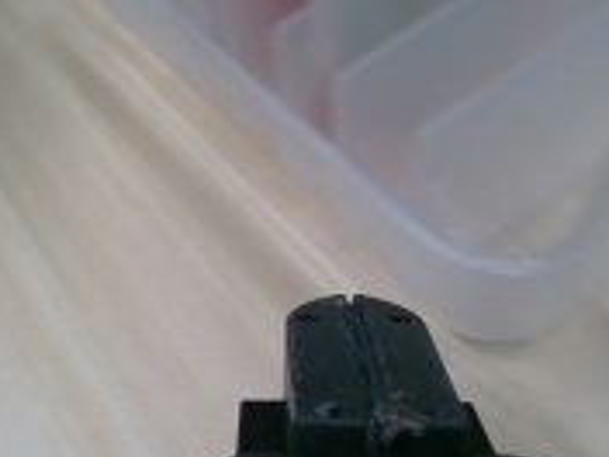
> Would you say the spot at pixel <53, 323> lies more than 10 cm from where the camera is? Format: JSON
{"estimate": true}
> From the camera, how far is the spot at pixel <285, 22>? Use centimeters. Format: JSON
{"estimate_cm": 19.1}
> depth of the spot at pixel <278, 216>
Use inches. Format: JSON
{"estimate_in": 9.1}
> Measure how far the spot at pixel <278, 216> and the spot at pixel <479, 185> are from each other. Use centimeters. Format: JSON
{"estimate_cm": 6.1}
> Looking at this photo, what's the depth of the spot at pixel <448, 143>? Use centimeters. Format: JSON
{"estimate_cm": 19.0}
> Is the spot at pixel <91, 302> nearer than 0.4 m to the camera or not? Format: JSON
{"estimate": true}
